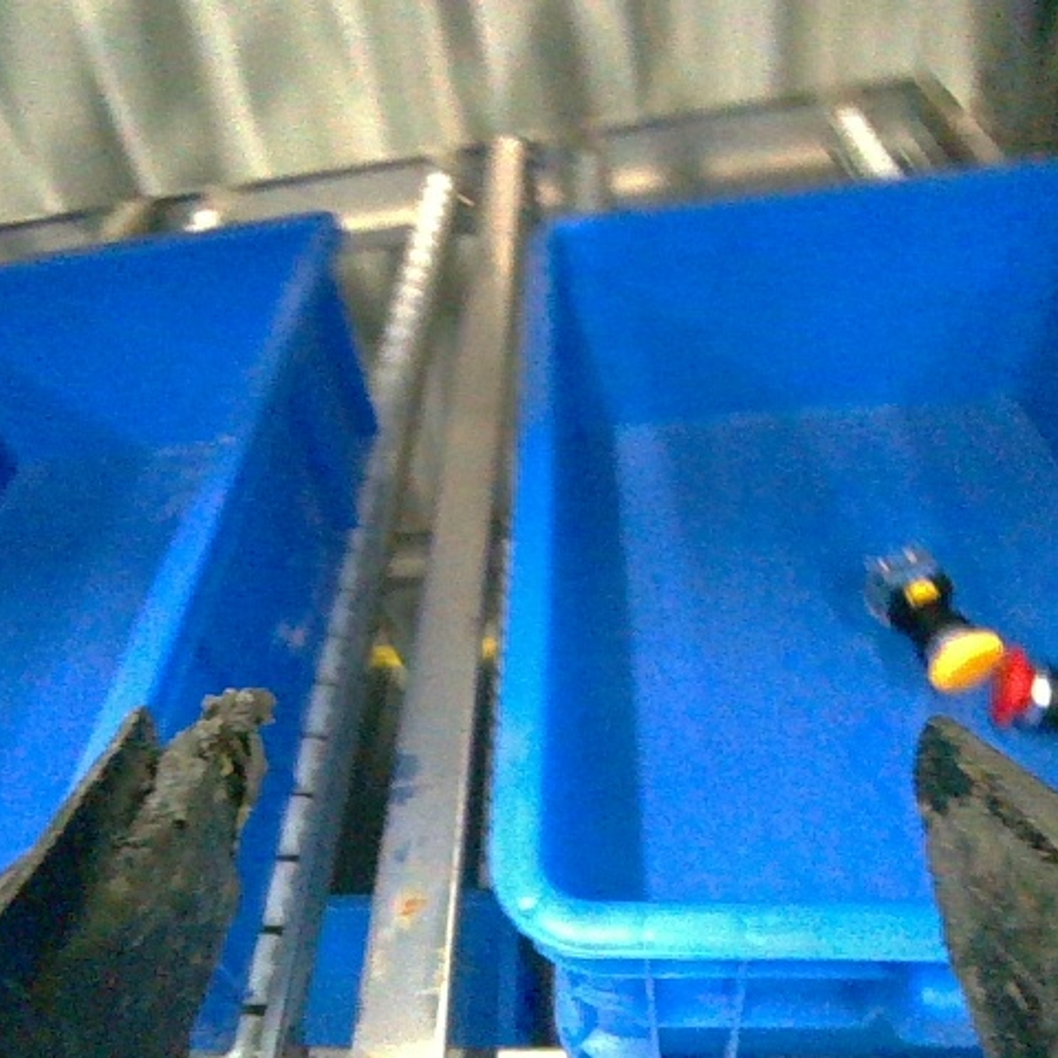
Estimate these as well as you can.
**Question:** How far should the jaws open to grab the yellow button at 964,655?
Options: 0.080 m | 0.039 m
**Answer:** 0.039 m

